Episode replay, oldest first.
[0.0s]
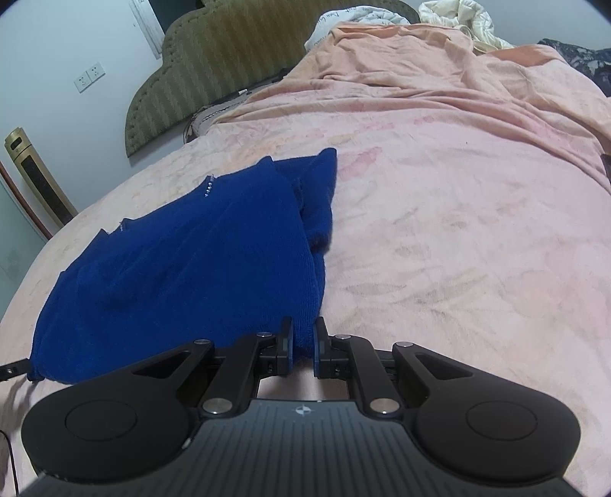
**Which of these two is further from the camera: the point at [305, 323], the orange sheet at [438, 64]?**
The orange sheet at [438, 64], by depth.

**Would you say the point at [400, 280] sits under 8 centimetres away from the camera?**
No

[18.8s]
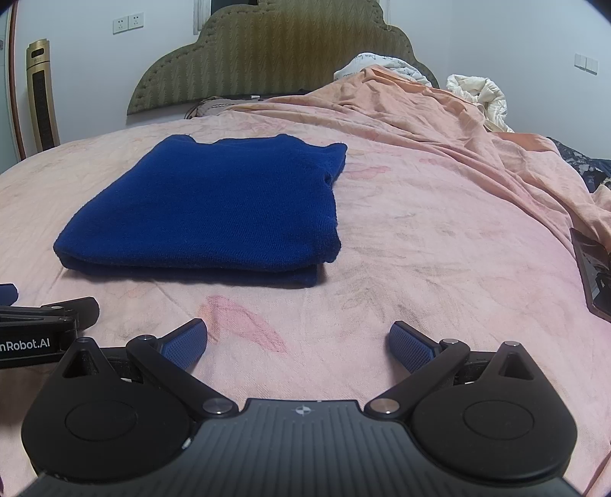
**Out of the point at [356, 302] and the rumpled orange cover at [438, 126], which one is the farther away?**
the rumpled orange cover at [438, 126]

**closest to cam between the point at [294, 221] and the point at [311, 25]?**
It's the point at [294, 221].

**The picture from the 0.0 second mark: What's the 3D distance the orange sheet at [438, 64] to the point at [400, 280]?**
I get 50.6 centimetres.

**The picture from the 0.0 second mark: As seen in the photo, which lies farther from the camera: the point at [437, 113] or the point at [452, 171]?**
The point at [437, 113].

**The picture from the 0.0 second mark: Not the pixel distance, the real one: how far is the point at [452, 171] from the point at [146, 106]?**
My estimate is 152.1 centimetres.

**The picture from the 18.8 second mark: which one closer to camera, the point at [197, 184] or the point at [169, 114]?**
The point at [197, 184], I think.

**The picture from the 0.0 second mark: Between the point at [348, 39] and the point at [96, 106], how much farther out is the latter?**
Looks like 49.9 centimetres.

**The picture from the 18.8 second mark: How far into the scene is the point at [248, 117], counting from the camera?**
Depth: 60.8 centimetres.

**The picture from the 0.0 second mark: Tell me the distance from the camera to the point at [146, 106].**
I'd say 117.5 centimetres.

